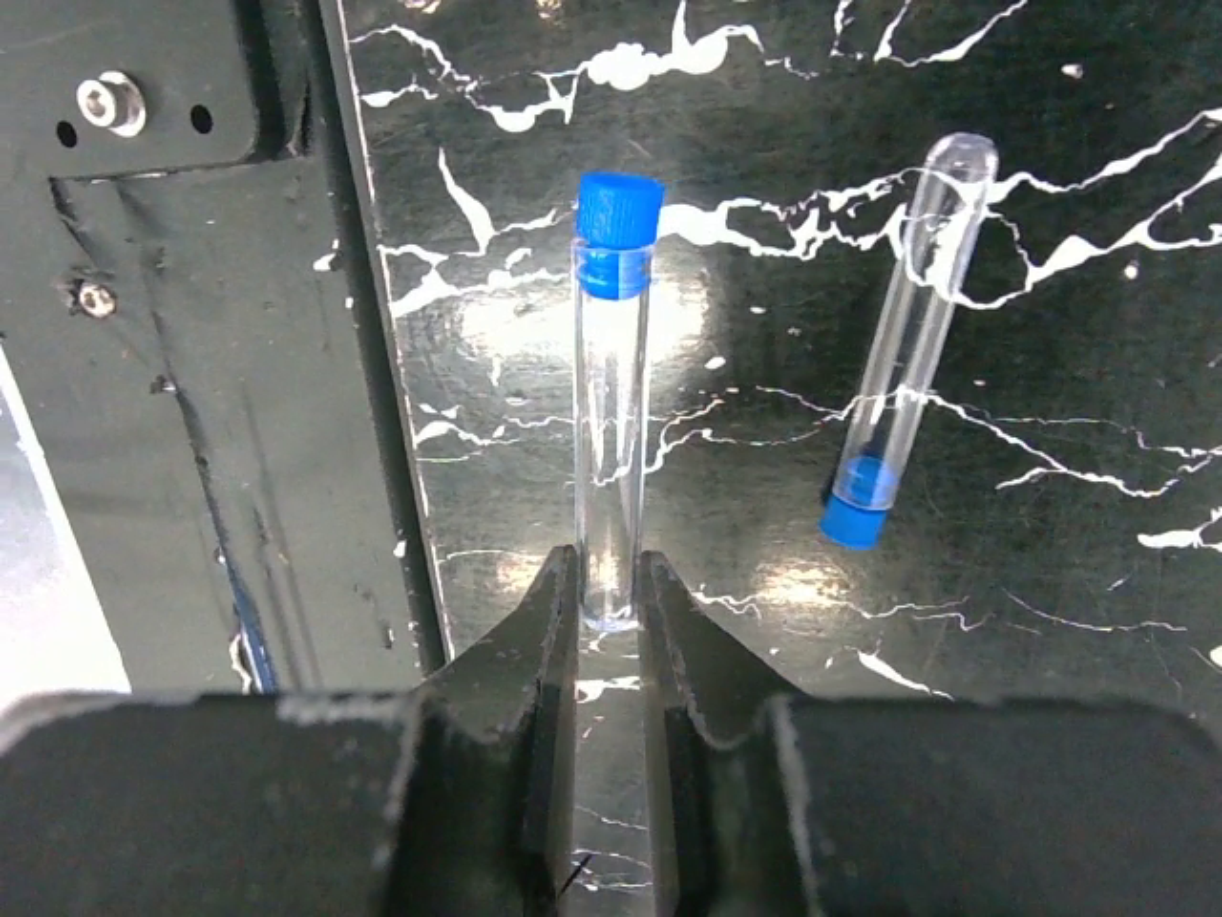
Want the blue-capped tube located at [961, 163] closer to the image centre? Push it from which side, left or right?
right
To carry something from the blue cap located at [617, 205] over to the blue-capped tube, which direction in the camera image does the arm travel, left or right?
right
